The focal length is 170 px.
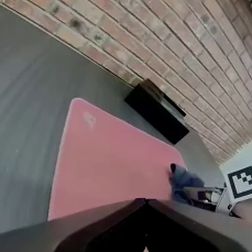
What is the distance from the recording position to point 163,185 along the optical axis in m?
0.373

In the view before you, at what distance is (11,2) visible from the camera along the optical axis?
45.2 centimetres

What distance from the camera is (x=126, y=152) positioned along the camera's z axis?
0.371 meters

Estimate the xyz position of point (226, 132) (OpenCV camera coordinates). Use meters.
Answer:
(0.709, 0.051, 1.055)

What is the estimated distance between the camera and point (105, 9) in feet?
1.721

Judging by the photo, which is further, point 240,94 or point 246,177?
point 240,94

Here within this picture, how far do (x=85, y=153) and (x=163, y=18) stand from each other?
0.580 m

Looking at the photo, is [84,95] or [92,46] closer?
[84,95]

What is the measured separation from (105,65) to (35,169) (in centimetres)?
54.6

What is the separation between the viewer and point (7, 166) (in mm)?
187

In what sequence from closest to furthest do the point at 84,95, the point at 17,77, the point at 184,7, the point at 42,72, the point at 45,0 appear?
1. the point at 17,77
2. the point at 42,72
3. the point at 84,95
4. the point at 45,0
5. the point at 184,7

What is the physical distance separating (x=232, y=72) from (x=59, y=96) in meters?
0.841

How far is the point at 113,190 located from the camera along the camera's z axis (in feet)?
0.896

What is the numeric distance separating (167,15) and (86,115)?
51.2cm

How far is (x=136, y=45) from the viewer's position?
624 millimetres

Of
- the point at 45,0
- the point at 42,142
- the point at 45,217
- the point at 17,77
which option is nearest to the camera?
the point at 45,217

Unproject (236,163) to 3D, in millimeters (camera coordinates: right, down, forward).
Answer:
(934, 331, 1228)

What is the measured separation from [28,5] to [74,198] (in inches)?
25.43

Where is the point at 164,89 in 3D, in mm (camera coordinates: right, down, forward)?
(184, -176, 774)

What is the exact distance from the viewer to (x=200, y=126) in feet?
3.183

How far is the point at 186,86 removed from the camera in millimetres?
775

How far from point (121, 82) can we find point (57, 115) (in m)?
0.439

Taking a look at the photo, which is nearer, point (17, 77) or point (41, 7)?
point (17, 77)
